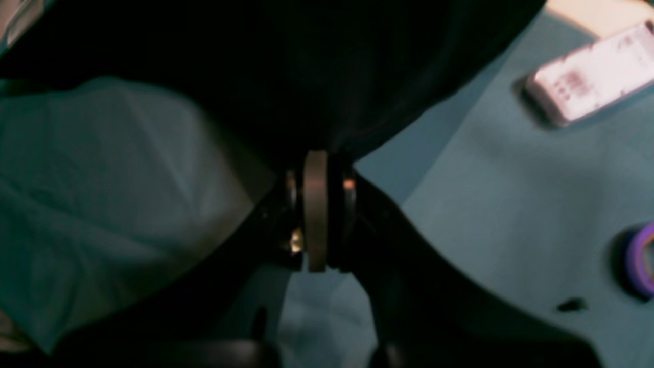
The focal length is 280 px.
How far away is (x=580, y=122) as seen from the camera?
215 millimetres

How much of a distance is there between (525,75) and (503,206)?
0.369ft

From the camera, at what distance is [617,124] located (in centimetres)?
20.8

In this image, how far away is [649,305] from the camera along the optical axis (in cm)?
18.4

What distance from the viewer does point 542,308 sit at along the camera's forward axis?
200 millimetres

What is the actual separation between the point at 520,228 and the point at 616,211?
64mm

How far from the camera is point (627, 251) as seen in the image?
0.617 feet

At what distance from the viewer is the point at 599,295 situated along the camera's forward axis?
0.193 metres

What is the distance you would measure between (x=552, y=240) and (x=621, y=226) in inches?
1.79

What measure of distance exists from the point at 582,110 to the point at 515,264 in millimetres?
124

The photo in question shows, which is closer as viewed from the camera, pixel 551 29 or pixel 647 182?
pixel 647 182

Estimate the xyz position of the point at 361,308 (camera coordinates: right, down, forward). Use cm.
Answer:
(2.8, 10.3, 23.3)

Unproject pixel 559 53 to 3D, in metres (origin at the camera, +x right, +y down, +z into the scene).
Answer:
(0.191, -0.108, 0.228)

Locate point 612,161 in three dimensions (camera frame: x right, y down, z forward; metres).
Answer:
(0.212, -0.017, 0.205)

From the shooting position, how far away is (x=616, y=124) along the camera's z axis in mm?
208

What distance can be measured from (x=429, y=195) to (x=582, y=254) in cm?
11.3

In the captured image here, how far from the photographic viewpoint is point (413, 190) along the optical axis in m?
0.239

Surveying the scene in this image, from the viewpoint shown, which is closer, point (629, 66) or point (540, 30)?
point (629, 66)

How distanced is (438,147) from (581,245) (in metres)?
0.123

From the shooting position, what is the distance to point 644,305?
0.605 ft
